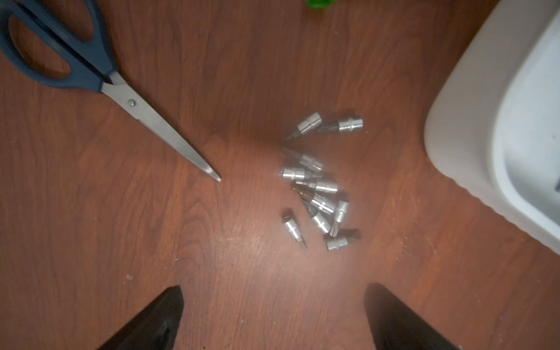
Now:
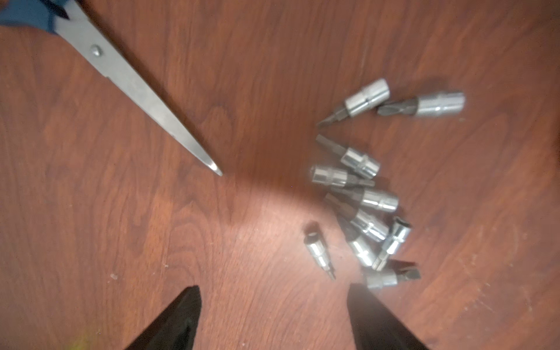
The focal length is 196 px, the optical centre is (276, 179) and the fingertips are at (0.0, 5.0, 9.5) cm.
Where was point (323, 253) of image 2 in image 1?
[295, 228]
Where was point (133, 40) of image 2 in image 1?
[156, 95]
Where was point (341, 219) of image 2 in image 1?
[305, 202]
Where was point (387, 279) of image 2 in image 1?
[341, 241]
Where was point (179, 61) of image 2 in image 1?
[189, 106]
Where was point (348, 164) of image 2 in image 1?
[304, 164]
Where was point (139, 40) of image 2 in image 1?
[160, 95]
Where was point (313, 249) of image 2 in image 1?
[288, 226]
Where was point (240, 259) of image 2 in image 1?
[236, 244]
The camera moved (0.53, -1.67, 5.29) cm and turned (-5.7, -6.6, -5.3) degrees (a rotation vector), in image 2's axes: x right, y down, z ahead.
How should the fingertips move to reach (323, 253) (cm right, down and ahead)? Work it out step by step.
In image 1: (295, 228)
Lens distortion: small
Corrected for the turn = (295, 228) rotated by (5.7, 6.6, 5.3) degrees = (314, 211)
Shift in y = 211 - 253 = -42 px
Pixels from centre = 211 - 179 = 32 px
Depth = (focal length * move down - pixels from centre * move ahead) / shift = (196 * (-1.67) - 32 * 5.29) / (-42) = (-327.32 - 169.28) / (-42) = -496.6 / (-42) = 11.8 cm
Right of the camera ~ 2.8 cm
Down from the camera ~ 4.1 cm
Offset = (right, down, depth) - fingertips = (2.8, 4.1, 11.8) - (0.0, 5.0, 9.5) = (2.8, -0.9, 2.3) cm
Would closing now pinch that exact spot? no
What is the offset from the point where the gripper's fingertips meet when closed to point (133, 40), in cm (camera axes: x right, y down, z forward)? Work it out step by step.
In image 1: (156, 95)
Lens distortion: small
Corrected for the turn = (156, 95) rotated by (5.7, 6.6, 5.3) degrees = (189, 67)
Shift in x = 189 - 133 = 56 px
Pixels from centre = 189 - 276 = -87 px
Depth = (focal length * move right - pixels from centre * move ahead) / shift = (196 * 0.53 - (-87) * 5.29) / 56 = (103.88 - (-460.23)) / 56 = 564.11 / 56 = 10.1 cm
Right of the camera ~ -7.3 cm
Down from the camera ~ -6.7 cm
Offset = (right, down, depth) - fingertips = (-7.3, -6.7, 10.1) - (0.0, 5.0, 9.5) = (-7.3, -11.7, 0.6) cm
Would closing now pinch that exact spot? no
